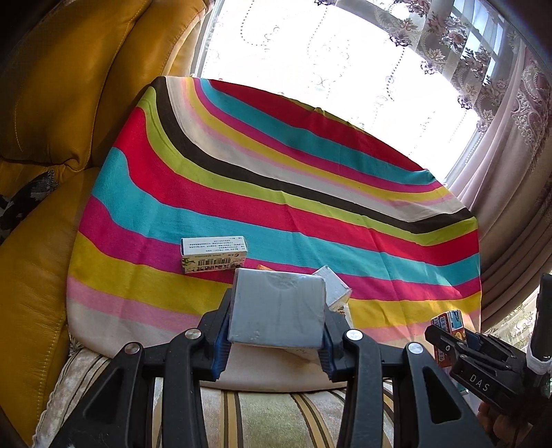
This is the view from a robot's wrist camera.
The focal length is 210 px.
### Guess how far the spot at x=194, y=304 is from the lens. Tell me briefly.
The camera sees the spot at x=194, y=304 at a depth of 202 mm.

### If you measured straight from the spot at x=194, y=304 to the spot at x=118, y=165 with a ruler, what would you get? Tell me briefly.
A string stretched from the spot at x=194, y=304 to the spot at x=118, y=165 would measure 185 mm.

### Estimate how far from the lens the spot at x=146, y=80 is. Tell me briefly.
The spot at x=146, y=80 is at a depth of 220 mm.

### How far away from the viewer does the spot at x=118, y=165 sit? Tell me briefly.
The camera sees the spot at x=118, y=165 at a depth of 193 mm.

### distance from camera to the spot at x=328, y=317? Tell me briefly.
The range from the camera to the spot at x=328, y=317 is 89 mm.

### The spot at x=426, y=162 closer than the spot at x=389, y=115? Reply YES or NO.
NO

